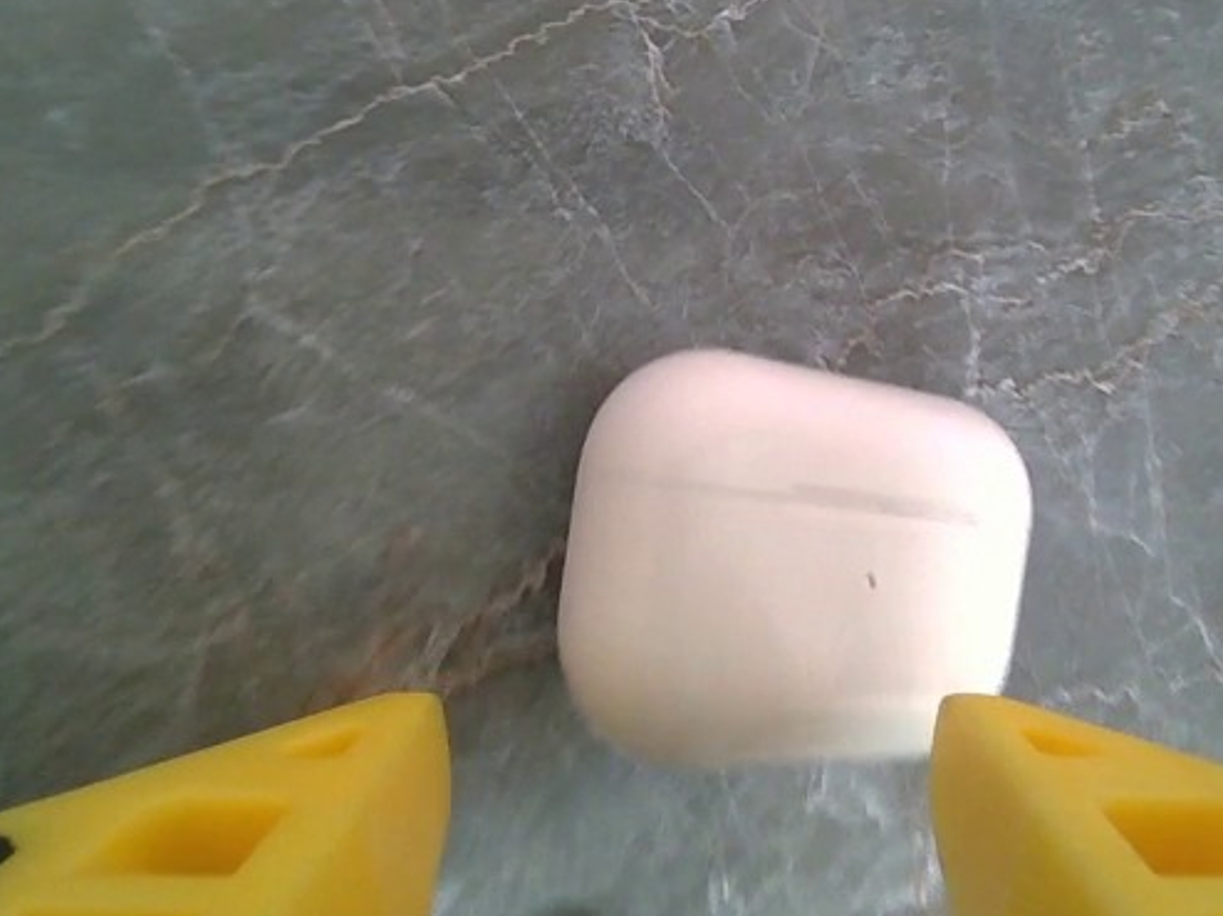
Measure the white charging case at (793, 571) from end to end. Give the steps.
Physical span ≈ 4.2 cm
Opposite edges: (764, 759), (824, 372)
Span in the image = √((824 − 764)² + (759 − 372)²) = 392 px
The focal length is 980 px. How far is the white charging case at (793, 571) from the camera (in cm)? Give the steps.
Depth = focal length × physical span ÷ span in the image = 980 × 4.2 ÷ 392 = 10.5 cm
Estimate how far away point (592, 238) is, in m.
0.113
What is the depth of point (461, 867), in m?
0.104
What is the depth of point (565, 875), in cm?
11.0
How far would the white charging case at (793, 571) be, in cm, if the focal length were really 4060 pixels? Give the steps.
Depth = focal length × physical span ÷ span in the image = 4060 × 4.2 ÷ 392 = 43.5 cm
